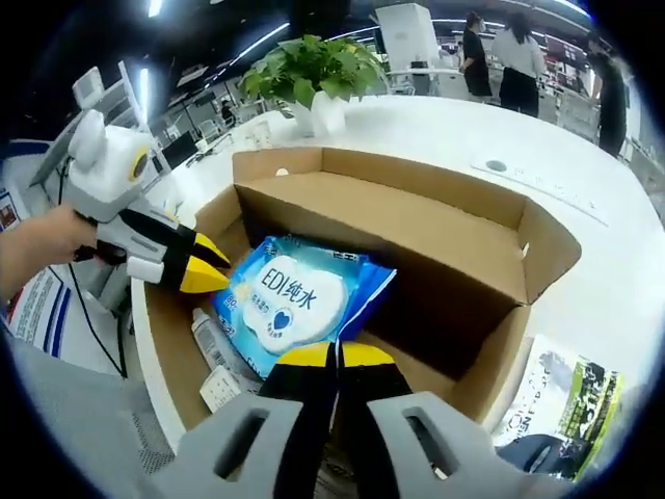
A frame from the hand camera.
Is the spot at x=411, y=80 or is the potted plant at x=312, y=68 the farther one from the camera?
The spot at x=411, y=80.

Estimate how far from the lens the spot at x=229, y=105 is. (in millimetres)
~4642 millimetres.

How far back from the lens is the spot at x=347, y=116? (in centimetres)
~66.3 centimetres.

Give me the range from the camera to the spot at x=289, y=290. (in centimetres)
~15.5 centimetres.

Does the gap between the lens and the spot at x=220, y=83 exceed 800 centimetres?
Nope.

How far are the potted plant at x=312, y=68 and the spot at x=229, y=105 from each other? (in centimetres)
~617.6 centimetres.

